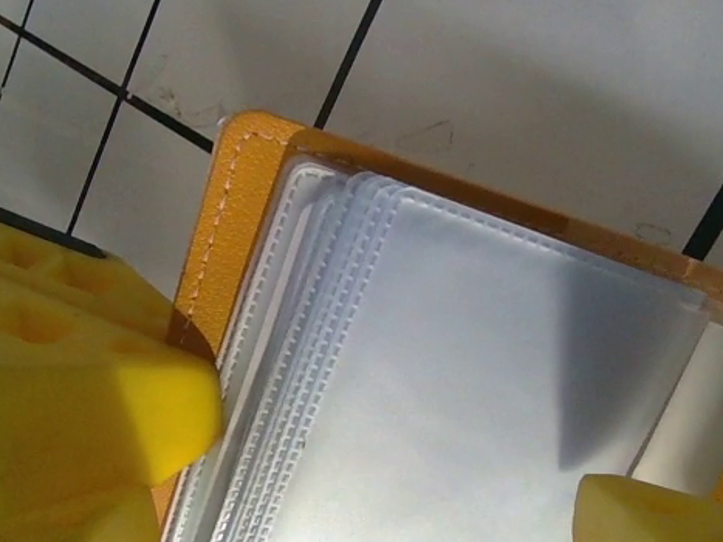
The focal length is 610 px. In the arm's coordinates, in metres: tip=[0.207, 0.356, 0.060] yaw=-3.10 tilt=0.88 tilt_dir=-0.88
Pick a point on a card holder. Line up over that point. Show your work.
Card holder: pixel (259, 164)
Spot straight below the gripper: (399, 503)
Gap right in the image: about -0.007 m
Gap up in the image: about 0.052 m
Image right, in the arm's axes = (cos(yaw), sin(yaw)) = (cos(-3.10), sin(-3.10)) = (-0.999, -0.042)
Image up, in the arm's axes = (-sin(yaw), cos(yaw)) = (0.042, -0.999)
Move = gap right * image right + gap up * image up = -0.007 * (-0.999, -0.042) + 0.052 * (0.042, -0.999) = (0.009, -0.052) m
New position = tip + move = (0.207, 0.356) + (0.009, -0.052) = (0.216, 0.304) m
Distance to move = sqrt(0.009^2 + (-0.052)^2) = 0.053 m
Lined up before the move (within 0.02 m)? 0.053 >= 0.02, so no
